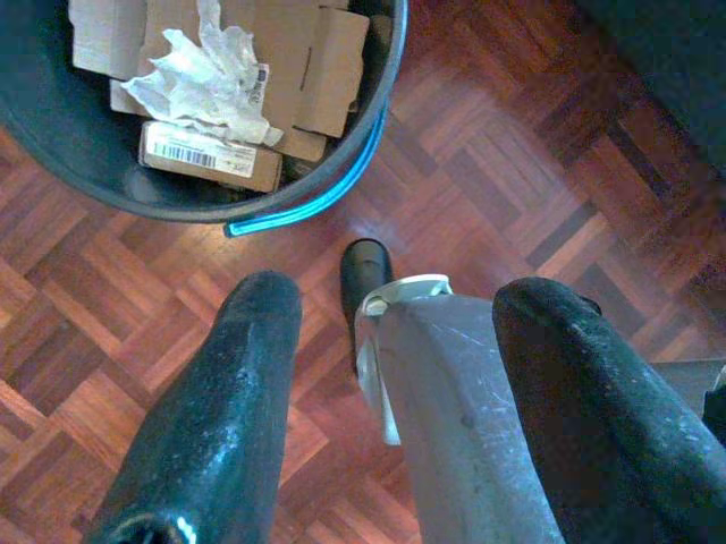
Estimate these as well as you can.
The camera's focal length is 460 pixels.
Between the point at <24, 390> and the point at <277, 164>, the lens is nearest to the point at <277, 164>.
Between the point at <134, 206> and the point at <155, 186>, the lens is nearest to the point at <134, 206>.
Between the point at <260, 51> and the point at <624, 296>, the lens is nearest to the point at <260, 51>.
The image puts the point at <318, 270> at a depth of 24.5 in.
